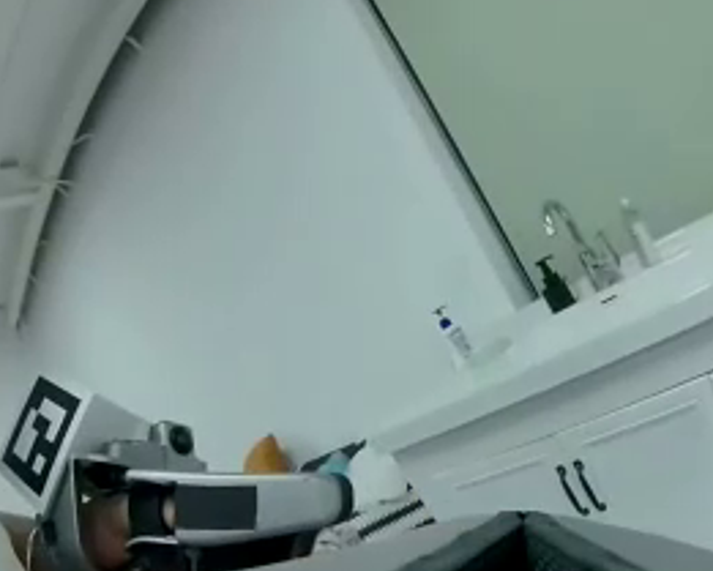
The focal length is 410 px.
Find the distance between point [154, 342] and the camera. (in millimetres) 2248
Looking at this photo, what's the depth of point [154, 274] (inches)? 83.2
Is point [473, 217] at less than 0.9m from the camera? No
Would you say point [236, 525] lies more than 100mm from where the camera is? Yes
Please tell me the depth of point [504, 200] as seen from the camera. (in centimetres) 124.5
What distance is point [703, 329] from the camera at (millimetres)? 456
